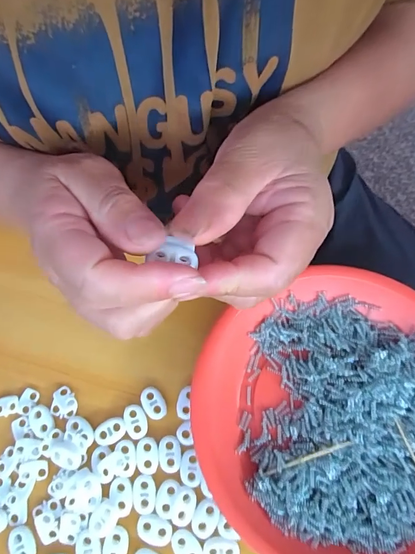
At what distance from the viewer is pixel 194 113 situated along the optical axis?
19.7 cm

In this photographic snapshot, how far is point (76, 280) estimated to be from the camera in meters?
0.13

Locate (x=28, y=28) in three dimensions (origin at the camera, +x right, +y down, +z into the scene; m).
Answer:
(-0.089, -0.120, 0.166)

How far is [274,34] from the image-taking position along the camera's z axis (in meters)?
0.19

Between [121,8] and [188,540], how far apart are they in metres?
0.30

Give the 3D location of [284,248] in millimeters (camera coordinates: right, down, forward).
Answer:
(29, -11, 149)

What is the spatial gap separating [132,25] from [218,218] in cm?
11.7

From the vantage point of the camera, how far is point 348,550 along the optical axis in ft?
0.71

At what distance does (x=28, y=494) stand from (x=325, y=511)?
0.19 m

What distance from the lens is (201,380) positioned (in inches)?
9.15

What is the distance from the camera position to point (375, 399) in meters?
0.25

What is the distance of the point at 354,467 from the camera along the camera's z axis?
23.6cm

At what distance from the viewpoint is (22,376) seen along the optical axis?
9.52 inches

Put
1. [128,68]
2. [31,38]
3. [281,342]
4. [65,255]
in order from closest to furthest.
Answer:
1. [65,255]
2. [31,38]
3. [128,68]
4. [281,342]

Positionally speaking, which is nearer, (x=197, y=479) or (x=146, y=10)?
(x=146, y=10)

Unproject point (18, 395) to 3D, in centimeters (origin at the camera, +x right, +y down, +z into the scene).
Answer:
(-13.8, 8.7, 23.5)

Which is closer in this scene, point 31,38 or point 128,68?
point 31,38

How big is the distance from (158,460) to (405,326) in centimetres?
19.7

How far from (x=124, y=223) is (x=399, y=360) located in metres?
0.22

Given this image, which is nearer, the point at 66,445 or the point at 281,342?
the point at 66,445

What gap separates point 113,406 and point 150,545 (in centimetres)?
8.7

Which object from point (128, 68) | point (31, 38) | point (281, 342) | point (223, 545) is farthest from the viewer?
point (281, 342)

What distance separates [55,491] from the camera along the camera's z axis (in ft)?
0.70
